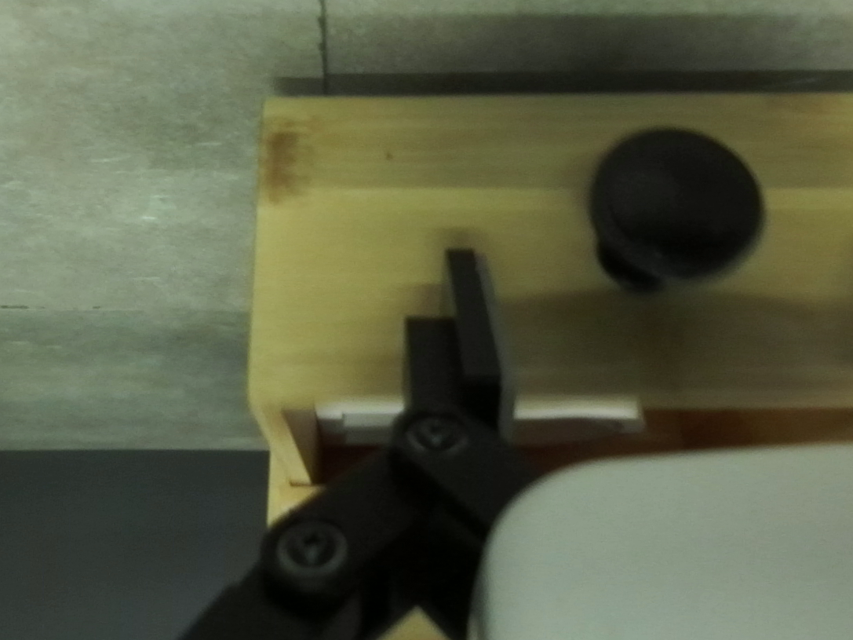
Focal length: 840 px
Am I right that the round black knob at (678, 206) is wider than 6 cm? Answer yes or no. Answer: no
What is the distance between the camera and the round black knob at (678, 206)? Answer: 16.0 cm
